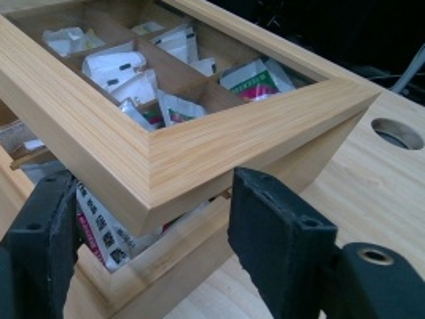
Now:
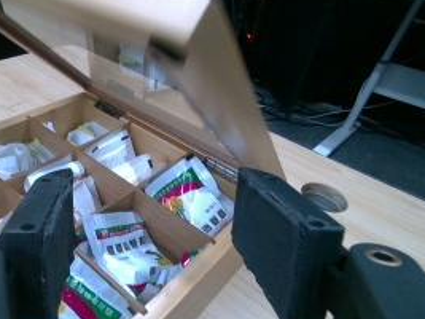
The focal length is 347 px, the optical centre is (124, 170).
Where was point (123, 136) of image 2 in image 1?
[188, 33]
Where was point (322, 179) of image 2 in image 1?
[395, 116]
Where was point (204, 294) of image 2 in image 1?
hidden
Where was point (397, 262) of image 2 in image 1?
on the gripper
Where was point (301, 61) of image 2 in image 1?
[356, 14]
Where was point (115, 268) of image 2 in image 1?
hidden
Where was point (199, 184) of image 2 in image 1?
[274, 89]
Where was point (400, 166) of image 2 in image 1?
out of view
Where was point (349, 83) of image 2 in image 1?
[403, 46]
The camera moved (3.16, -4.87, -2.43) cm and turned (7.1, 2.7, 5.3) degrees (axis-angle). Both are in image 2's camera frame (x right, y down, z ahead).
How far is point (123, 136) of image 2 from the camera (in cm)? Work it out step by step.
Same point in image 1: (188, 33)
Lens distortion: small
With the camera's turn undone = (188, 33) rotated by (-7.1, -2.7, -5.3) degrees = (159, 77)
Parallax in y = 77 - 136 = -59 px
Pixels from centre = 77 - 170 = -93 px
Depth = (focal length * move down - pixels from centre * move ahead) / parallax = (347 * (-4.87) - (-93) * (-2.43)) / (-59) = (-1689.89 - 225.99) / (-59) = -1915.88 / (-59) = 32.5 cm
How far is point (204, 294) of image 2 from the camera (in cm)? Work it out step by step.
Same point in image 1: hidden, so can't triangulate
Depth by eye: about 23.9 cm
